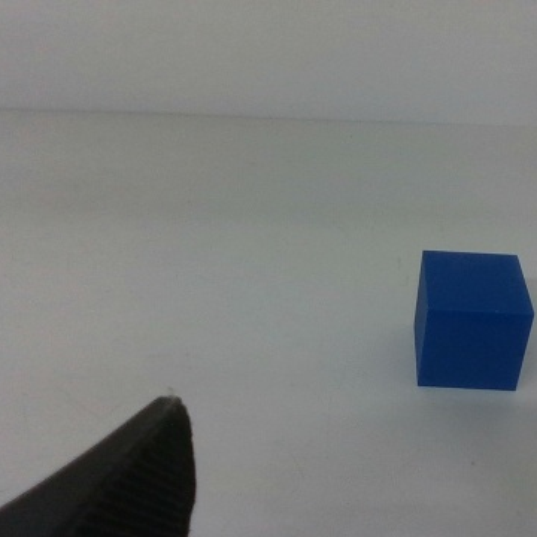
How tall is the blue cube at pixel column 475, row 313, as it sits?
5.1cm
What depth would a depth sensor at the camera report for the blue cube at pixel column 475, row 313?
30.4cm
